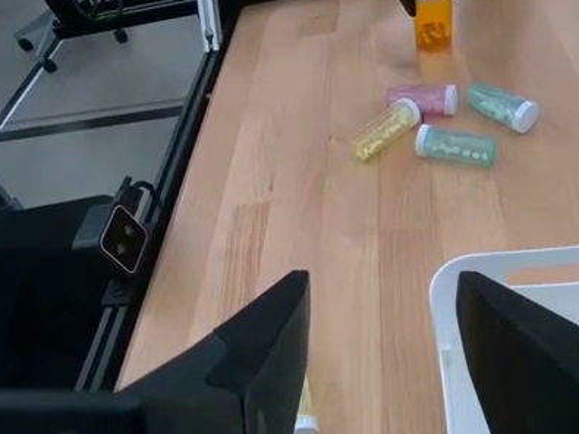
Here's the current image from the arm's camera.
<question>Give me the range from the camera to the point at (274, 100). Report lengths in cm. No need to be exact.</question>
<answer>about 52 cm</answer>
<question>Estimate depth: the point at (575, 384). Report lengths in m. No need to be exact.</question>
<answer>about 0.06 m</answer>
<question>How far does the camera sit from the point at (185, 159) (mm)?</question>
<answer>about 496 mm</answer>
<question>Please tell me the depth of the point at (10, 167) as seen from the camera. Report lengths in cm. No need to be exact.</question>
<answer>about 202 cm</answer>
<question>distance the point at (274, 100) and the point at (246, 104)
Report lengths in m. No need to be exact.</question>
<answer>about 0.03 m</answer>
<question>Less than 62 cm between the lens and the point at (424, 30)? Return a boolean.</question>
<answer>true</answer>
